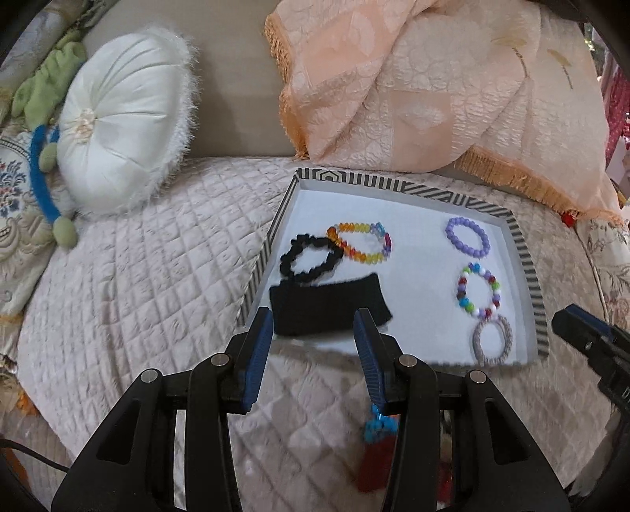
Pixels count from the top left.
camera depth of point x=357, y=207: 316mm
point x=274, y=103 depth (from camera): 359mm
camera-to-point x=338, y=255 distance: 260mm
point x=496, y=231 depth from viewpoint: 290mm
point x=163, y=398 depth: 59mm
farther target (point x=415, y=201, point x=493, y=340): Point x=415, y=201
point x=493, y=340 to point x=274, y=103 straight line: 475mm
